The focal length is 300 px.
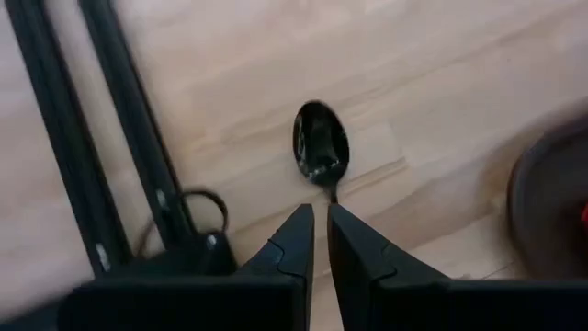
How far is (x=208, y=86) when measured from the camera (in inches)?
9.76

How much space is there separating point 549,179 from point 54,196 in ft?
1.278

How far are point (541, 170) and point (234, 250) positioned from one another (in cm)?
24.7

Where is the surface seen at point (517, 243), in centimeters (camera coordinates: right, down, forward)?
(16.7, 5.7, 22.2)

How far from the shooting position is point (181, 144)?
244 mm

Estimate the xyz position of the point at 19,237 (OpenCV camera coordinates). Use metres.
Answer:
(-0.221, 0.056, 0.236)

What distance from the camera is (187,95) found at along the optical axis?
0.248 meters

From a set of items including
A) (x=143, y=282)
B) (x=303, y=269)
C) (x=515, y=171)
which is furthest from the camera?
(x=515, y=171)

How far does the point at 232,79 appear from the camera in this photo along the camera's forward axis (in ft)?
0.813

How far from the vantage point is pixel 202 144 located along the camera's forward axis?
243 mm

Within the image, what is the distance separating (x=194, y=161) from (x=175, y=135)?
27 millimetres

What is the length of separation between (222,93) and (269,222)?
0.113 m

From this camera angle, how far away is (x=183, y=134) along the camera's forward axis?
0.245 m

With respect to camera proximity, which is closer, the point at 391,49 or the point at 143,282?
the point at 143,282

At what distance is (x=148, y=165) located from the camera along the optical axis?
232mm

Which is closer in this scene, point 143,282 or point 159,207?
point 143,282

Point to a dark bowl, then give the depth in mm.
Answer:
(551, 202), 226 mm

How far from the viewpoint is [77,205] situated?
0.226 m
